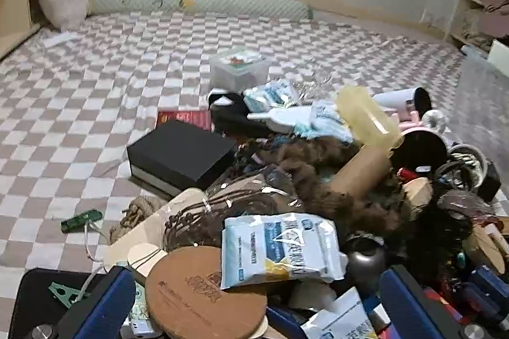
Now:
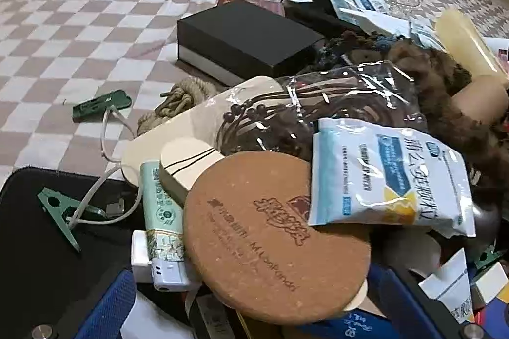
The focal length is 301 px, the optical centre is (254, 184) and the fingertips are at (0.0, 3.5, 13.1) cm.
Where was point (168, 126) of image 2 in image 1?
[130, 235]
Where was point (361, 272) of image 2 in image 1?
[259, 313]
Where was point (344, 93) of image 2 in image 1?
[240, 197]
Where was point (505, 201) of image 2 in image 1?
[402, 239]
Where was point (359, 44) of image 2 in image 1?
[260, 147]
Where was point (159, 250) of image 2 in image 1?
[134, 314]
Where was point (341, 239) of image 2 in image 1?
[243, 295]
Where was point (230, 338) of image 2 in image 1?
out of view
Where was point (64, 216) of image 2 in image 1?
[69, 300]
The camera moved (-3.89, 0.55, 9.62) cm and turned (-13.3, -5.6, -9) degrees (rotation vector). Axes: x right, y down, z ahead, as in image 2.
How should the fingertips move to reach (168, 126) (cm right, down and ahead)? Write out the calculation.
In image 1: (130, 235)
Lens distortion: too large to triangulate
Depth ≈ 18.7 cm
Right of the camera ≈ -5.6 cm
Down from the camera ≈ -3.8 cm
From the fingertips = (right, down, depth) − fingertips = (-5.6, -3.8, 18.7) − (0.0, 3.5, 13.1) = (-5.6, -7.3, 5.6) cm
Between the fingers? no
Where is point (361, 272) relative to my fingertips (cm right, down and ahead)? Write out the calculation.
In image 1: (259, 313)
Lens distortion: too large to triangulate
Depth ≈ 13.6 cm
Right of the camera ≈ 5.2 cm
Down from the camera ≈ 4.3 cm
From the fingertips = (right, down, depth) − fingertips = (5.2, 4.3, 13.6) − (0.0, 3.5, 13.1) = (5.2, 0.8, 0.5) cm
Between the fingers? no
